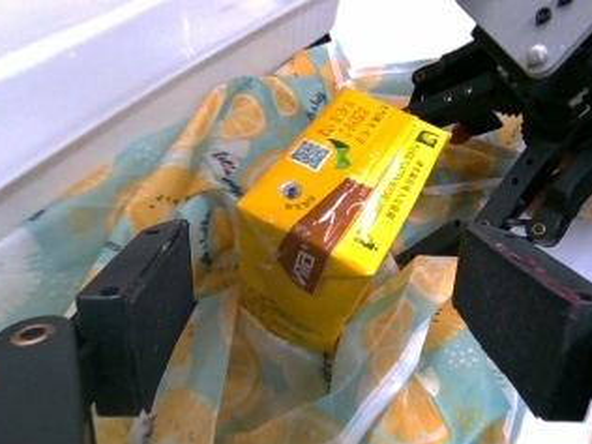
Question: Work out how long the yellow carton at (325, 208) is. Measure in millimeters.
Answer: 86 mm or so.

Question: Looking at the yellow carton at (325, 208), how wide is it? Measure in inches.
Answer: I'd put it at 1.5 in.

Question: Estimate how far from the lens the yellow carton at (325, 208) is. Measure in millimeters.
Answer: 109 mm.

